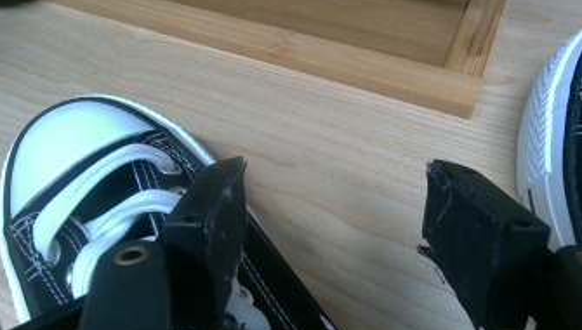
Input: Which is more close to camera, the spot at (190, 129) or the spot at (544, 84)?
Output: The spot at (544, 84), I think.
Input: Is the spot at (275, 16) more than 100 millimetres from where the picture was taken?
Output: Yep.
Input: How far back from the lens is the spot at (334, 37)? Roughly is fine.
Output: Maybe 227 millimetres.
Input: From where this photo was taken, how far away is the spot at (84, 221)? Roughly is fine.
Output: About 128 millimetres from the camera.
